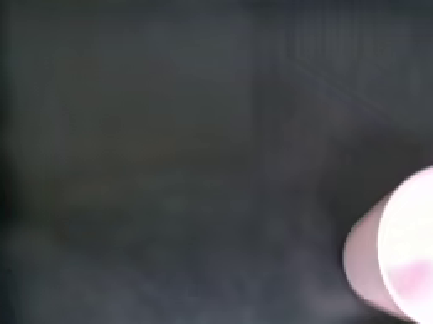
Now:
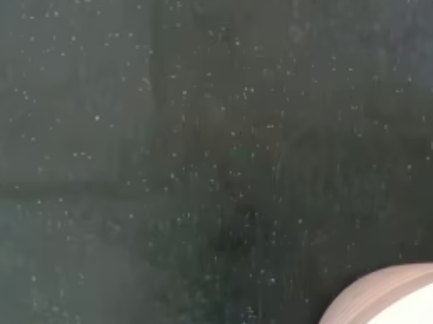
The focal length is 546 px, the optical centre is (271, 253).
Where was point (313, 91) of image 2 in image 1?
[334, 122]
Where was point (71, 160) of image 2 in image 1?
[227, 154]
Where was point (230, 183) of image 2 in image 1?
[299, 165]
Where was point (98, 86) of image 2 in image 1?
[237, 120]
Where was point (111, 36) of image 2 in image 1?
[242, 98]
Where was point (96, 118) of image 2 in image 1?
[237, 135]
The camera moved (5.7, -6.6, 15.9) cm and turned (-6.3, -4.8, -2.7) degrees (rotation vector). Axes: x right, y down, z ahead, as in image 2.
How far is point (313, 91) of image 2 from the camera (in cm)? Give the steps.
In image 1: (334, 122)
Lens distortion: small
Corrected for the turn = (334, 122) rotated by (6.3, 4.8, 2.7) degrees = (392, 59)
Parallax in x = 392 - 313 = 79 px
Pixels from centre = 392 - 271 = 121 px
Depth = (focal length * move right - pixels from centre * move ahead) / parallax = (546 * 5.7 - 121 * 15.9) / 79 = (3112.2 - 1923.9) / 79 = 1188.3 / 79 = 15.0 cm
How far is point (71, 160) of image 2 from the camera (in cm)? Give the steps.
In image 1: (227, 154)
Lens distortion: small
Corrected for the turn = (227, 154) rotated by (6.3, 4.8, 2.7) degrees = (279, 90)
Parallax in x = 279 - 71 = 208 px
Pixels from centre = 279 - 271 = 8 px
Depth = (focal length * move right - pixels from centre * move ahead) / parallax = (546 * 5.7 - 8 * 15.9) / 208 = (3112.2 - 127.2) / 208 = 2985 / 208 = 14.4 cm
